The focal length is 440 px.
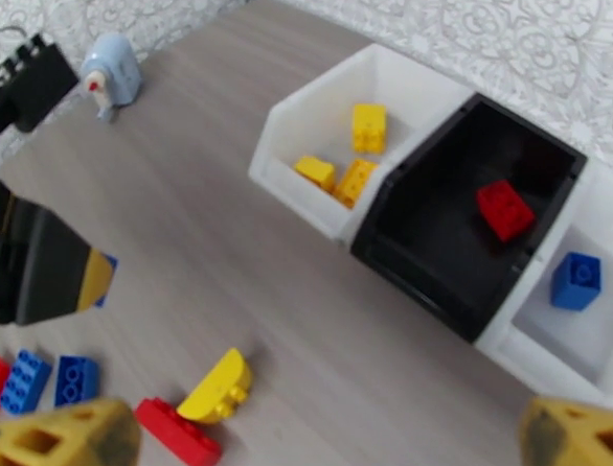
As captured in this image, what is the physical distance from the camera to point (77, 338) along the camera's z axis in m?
0.35

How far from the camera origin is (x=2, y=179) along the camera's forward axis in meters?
0.48

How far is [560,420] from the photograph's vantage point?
0.07 metres

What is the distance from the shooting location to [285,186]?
37.2 cm

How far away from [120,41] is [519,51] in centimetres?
49.2

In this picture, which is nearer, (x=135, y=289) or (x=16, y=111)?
(x=16, y=111)

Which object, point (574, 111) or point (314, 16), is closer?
point (574, 111)

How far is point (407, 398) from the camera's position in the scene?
0.30m

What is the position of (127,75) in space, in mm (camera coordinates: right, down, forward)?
(-233, -198, 497)

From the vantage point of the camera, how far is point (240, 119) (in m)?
0.48

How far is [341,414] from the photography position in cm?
29.6

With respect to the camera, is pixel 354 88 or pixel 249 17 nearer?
pixel 354 88

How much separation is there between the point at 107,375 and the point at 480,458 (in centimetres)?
30.2

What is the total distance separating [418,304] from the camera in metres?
0.31

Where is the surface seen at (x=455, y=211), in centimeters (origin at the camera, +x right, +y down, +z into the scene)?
(13.4, -1.9, 38.1)

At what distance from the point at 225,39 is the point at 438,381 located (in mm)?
539

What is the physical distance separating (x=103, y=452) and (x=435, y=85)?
0.40m
